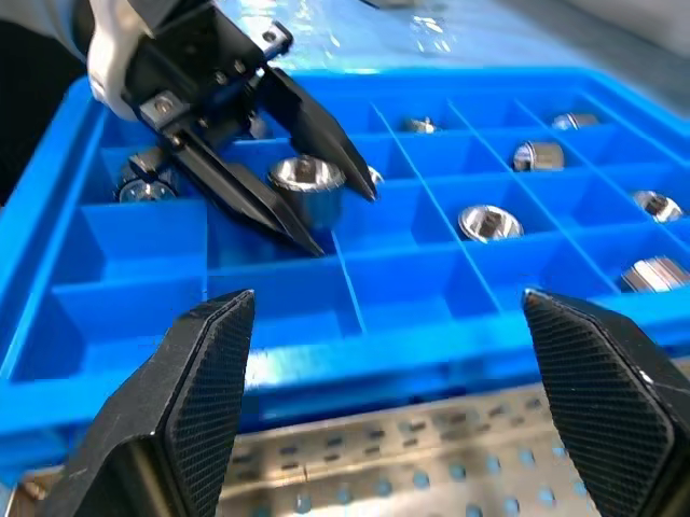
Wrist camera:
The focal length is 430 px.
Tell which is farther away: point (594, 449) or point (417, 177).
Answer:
point (417, 177)
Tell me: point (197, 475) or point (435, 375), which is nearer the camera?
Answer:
point (197, 475)
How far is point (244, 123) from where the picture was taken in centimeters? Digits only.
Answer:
20.5
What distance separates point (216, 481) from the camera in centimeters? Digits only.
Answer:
7.3
